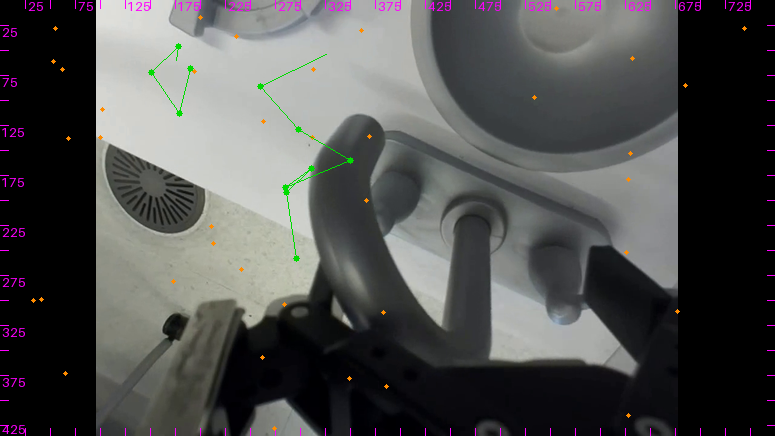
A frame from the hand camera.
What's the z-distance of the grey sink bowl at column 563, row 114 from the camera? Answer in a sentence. The grey sink bowl at column 563, row 114 appears at a camera distance of 25.2 cm.
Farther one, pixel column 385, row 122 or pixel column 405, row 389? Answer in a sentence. Depth comparison of pixel column 385, row 122 and pixel column 405, row 389: the farther is pixel column 385, row 122.
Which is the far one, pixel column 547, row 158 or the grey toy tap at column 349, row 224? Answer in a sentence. From the camera's viewpoint, the farther of pixel column 547, row 158 and the grey toy tap at column 349, row 224 is pixel column 547, row 158.
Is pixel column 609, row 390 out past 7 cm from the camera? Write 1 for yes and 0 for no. 1
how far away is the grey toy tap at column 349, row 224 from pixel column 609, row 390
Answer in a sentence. The Euclidean distance from pixel column 609, row 390 to the grey toy tap at column 349, row 224 measures 7.6 cm.
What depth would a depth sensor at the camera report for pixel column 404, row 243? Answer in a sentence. In this image, the depth of pixel column 404, row 243 is roughly 31.0 cm.
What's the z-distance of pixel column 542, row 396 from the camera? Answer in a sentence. The z-distance from the camera to pixel column 542, row 396 is 8.7 cm.
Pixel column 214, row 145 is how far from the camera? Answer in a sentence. Pixel column 214, row 145 has a depth from the camera of 32.1 cm.
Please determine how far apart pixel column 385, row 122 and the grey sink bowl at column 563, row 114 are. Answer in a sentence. The grey sink bowl at column 563, row 114 lies at a distance from pixel column 385, row 122 of about 10.6 cm.
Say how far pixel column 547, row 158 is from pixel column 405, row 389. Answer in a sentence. Measured in 3D, the distance from pixel column 547, row 158 to pixel column 405, row 389 is 20.4 cm.
